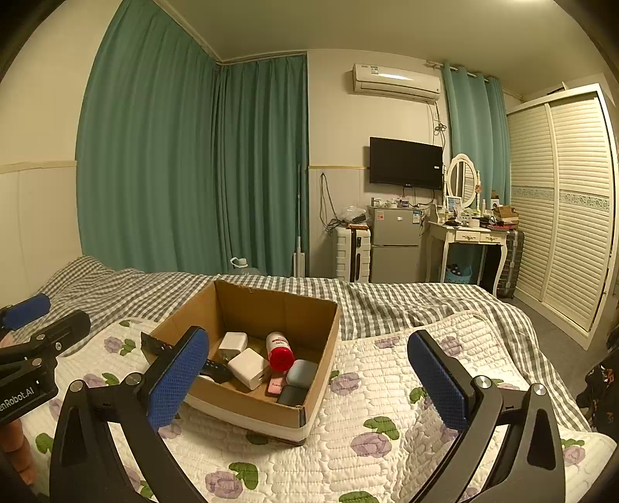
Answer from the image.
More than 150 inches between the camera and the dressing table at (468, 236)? no
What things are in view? In view are a bed with a floral quilt, an open box of small items, curtains, a TV, an air conditioner, a small fridge, a suitcase, a dressing table with a mirror, and a wardrobe.
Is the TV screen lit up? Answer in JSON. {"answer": "no"}
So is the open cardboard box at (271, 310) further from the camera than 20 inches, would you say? no
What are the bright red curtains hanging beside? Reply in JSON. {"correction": "The curtains are teal green, not red.", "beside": "a pale wall"}
